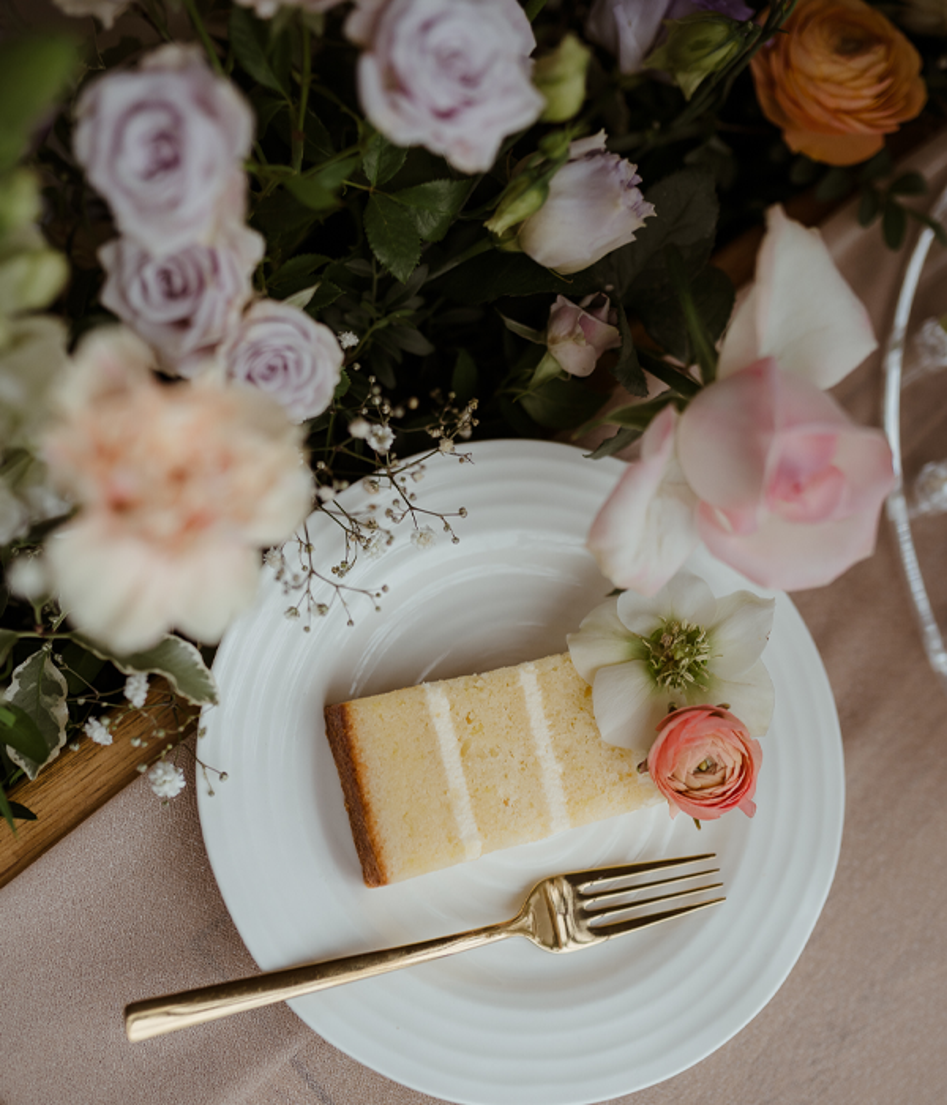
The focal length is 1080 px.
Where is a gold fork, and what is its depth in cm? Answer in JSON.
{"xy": [537, 919], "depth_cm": 34.6}
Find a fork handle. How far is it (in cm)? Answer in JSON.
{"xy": [295, 984], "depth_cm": 31.7}
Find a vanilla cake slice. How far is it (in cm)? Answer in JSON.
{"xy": [477, 767], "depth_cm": 34.8}
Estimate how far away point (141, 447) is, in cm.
17.9
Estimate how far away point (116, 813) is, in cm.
34.2
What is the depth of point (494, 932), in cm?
34.1
